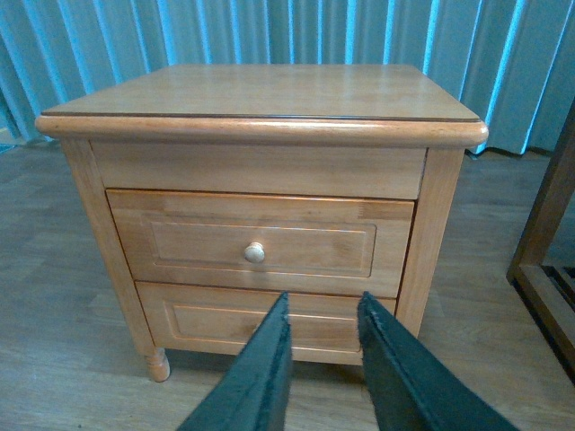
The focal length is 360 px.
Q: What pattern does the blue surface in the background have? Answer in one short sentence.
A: It has vertical lines or folds running down it.
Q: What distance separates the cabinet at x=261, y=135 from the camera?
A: 0.37 m
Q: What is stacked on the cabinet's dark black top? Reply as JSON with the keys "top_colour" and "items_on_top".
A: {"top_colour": "light brown, not black", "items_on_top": []}
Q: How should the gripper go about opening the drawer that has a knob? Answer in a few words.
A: Grip the knob and pull straight out.
